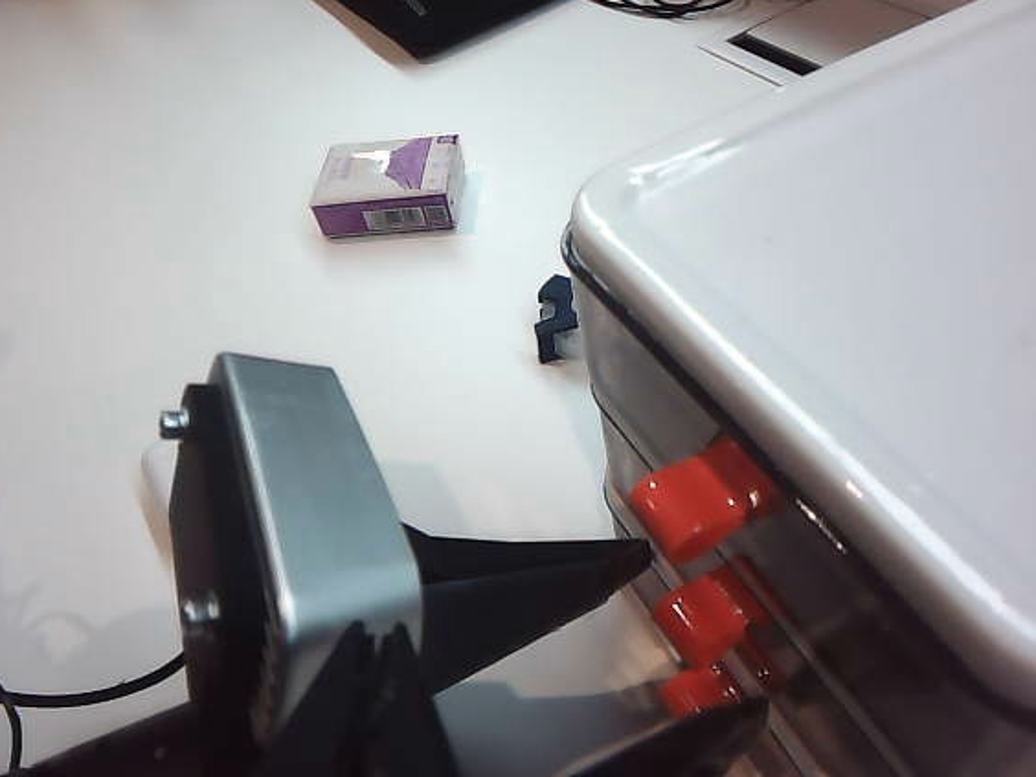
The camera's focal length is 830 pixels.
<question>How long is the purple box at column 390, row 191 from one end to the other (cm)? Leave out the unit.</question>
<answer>8.1</answer>
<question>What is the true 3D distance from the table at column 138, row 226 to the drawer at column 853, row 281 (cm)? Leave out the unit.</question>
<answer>44.9</answer>
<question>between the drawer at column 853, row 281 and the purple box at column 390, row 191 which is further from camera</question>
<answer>purple box</answer>
